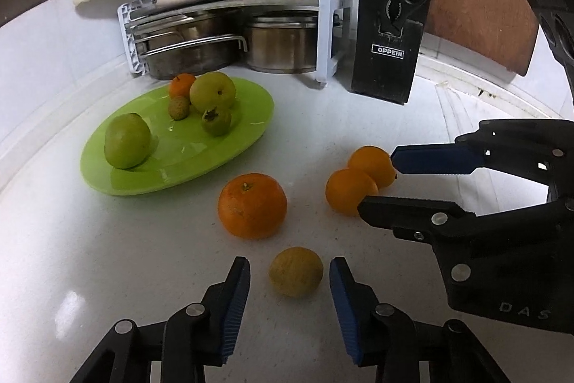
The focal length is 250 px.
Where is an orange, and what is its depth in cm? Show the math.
Pixel: (252, 203)
Endpoints: (217, 206), (286, 206)
Size in the image = 286 − 217 = 69 px
Physical size ≈ 4.1 cm
Distance = focal length × physical size ÷ size in the image = 250 × 4.1 ÷ 69 = 14.9 cm
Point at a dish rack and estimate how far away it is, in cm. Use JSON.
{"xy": [329, 57], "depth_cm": 27.6}
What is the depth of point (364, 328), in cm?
7.1
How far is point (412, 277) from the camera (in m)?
0.138
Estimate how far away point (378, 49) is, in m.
0.257
